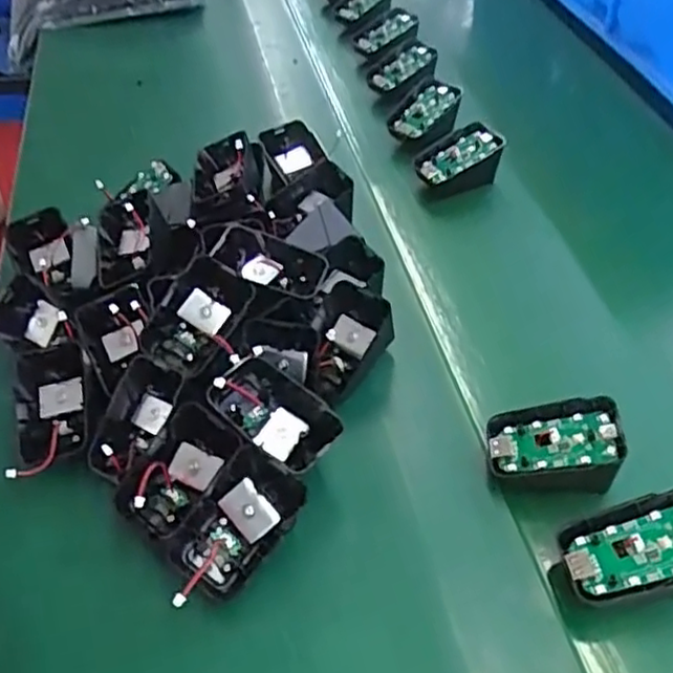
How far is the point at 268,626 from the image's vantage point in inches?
13.36

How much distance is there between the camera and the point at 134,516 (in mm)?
372

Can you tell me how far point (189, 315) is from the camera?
433 mm

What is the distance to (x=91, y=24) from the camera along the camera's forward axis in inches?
34.89

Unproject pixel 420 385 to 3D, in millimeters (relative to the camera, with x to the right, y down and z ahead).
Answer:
(53, 31, 449)

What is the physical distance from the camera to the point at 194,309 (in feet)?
1.417

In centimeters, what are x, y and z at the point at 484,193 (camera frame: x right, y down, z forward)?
(12.1, -11.7, 58.4)

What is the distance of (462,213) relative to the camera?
1.896 ft

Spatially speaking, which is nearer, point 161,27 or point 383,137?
point 383,137

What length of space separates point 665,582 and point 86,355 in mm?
330

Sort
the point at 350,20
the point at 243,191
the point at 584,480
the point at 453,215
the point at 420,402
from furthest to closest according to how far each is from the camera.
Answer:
the point at 350,20 → the point at 453,215 → the point at 243,191 → the point at 420,402 → the point at 584,480

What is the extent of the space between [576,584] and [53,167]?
90.4 cm

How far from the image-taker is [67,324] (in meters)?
0.435

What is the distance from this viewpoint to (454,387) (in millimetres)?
442

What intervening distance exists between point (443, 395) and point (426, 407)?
0.043ft

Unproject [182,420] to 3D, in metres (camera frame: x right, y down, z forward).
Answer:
(-0.082, 0.045, 0.382)

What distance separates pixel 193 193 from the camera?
0.527m

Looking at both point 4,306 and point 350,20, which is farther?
point 350,20

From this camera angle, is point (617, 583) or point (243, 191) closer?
point (617, 583)

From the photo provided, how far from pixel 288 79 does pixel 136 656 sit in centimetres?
60.5

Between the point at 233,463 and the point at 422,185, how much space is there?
333mm

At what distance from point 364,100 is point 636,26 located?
0.288m

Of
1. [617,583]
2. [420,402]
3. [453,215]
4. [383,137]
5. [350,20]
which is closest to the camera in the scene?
[617,583]
